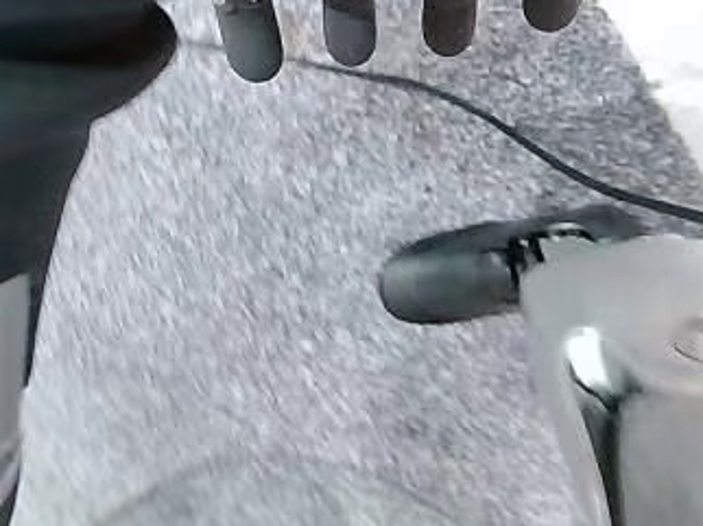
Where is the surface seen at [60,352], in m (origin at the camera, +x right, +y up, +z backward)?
(-0.250, -0.075, -0.617)

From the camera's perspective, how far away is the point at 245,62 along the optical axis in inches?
6.45

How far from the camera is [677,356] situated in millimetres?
222

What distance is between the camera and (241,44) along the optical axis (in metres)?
0.155

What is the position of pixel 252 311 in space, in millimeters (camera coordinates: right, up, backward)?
(-82, -39, -586)

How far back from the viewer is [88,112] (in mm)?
62

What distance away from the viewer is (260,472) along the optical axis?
603 mm

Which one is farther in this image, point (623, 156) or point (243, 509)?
point (243, 509)

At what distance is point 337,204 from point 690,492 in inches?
16.38

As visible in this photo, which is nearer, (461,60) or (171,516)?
(461,60)

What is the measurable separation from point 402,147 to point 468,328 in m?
0.157

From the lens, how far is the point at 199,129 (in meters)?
0.572

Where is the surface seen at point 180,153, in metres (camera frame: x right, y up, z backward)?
(-0.143, 0.093, -0.578)

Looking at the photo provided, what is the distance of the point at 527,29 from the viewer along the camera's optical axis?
52.6cm

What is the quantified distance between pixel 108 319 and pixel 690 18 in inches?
21.29

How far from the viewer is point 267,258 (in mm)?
578

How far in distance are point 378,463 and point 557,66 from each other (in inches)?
14.02

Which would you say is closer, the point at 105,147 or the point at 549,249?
the point at 549,249

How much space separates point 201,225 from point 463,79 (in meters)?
0.249

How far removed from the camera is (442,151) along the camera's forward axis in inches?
21.50

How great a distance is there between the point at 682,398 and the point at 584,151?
36.6cm
